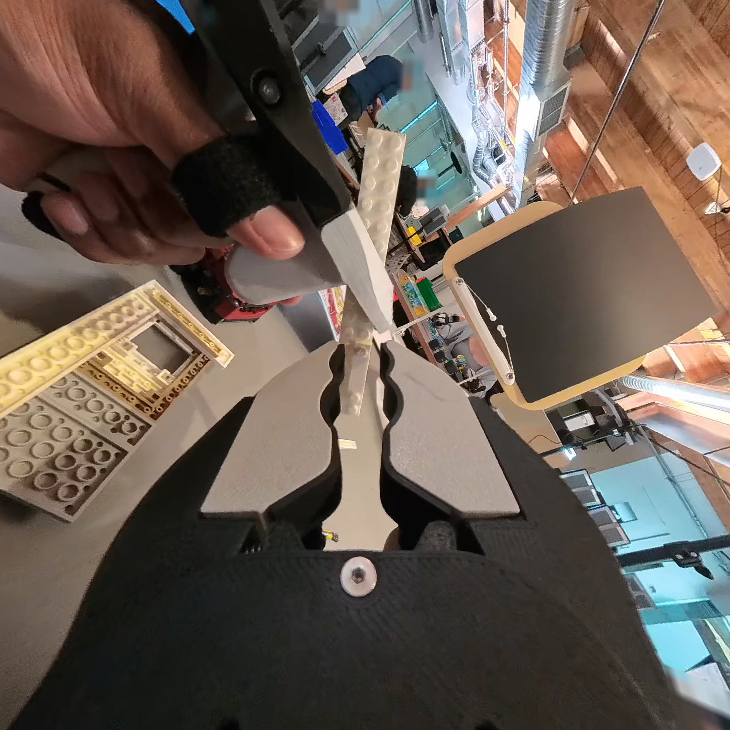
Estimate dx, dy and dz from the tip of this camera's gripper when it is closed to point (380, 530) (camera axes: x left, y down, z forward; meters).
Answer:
(-0.015, 0.163, 0.142)

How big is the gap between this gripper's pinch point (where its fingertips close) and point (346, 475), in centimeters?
17.5

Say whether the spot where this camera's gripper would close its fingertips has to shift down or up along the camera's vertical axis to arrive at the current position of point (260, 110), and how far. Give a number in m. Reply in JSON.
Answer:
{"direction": "up", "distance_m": 0.064}

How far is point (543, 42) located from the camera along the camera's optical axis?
112.43 inches

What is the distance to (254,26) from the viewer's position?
0.079 m

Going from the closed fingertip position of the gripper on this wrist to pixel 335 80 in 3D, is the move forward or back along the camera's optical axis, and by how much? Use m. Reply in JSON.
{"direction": "forward", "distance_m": 2.367}

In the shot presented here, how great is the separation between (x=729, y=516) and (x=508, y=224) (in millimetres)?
7697

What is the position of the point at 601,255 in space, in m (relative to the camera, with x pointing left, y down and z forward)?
(-0.423, -0.196, 0.548)

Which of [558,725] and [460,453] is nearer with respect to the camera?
[558,725]

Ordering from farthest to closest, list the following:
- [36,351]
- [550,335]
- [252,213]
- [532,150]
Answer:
[532,150] > [550,335] > [36,351] > [252,213]

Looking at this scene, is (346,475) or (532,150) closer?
(346,475)

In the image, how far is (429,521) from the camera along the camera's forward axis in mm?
67

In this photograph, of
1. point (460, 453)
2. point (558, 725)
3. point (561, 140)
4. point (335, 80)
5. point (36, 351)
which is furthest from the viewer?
point (561, 140)

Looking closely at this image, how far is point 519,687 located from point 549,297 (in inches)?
23.95

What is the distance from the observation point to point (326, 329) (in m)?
0.380

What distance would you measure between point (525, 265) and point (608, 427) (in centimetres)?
131.6

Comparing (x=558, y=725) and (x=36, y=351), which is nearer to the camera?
(x=558, y=725)

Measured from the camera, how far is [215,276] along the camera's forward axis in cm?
21.5

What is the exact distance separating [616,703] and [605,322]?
63.0cm

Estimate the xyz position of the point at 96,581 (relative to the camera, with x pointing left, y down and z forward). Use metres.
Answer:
(0.046, 0.037, 0.053)

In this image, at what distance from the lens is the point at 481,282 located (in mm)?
560

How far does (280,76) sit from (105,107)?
2.03 inches

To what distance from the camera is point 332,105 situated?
2.481 meters

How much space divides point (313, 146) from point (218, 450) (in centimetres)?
9.2

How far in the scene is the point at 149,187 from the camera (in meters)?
0.113

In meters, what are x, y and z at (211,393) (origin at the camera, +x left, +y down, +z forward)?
(0.099, 0.018, 0.198)

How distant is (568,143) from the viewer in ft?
14.951
